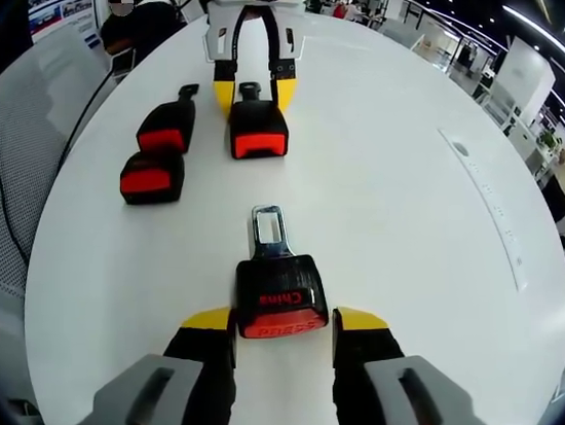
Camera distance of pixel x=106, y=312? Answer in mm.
105
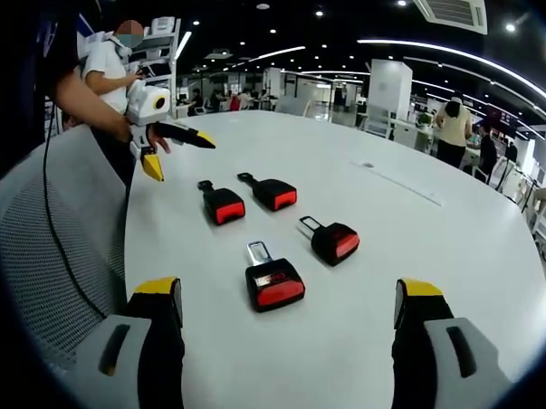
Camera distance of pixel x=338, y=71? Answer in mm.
5227
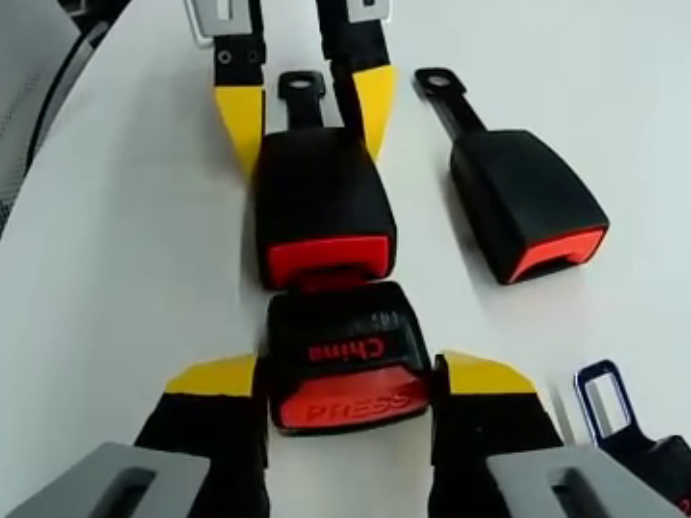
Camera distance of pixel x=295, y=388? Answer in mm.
117
